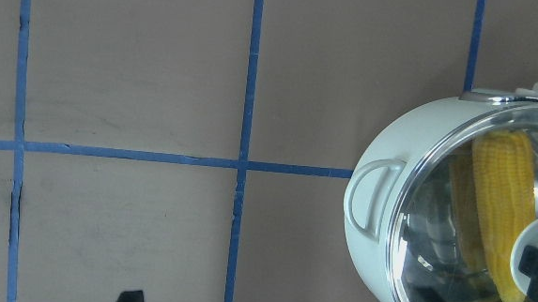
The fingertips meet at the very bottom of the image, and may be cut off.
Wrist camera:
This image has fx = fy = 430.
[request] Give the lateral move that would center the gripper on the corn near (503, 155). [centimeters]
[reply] Right 23.0 centimeters.
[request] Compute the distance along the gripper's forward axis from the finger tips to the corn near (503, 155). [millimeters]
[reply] Approx. 242 millimeters.
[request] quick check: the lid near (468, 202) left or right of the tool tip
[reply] Right.
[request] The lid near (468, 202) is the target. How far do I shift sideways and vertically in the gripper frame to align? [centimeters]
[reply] Right 22.4 centimeters, down 3.4 centimeters.
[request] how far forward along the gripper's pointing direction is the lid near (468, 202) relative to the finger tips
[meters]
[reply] Approx. 0.287 meters.
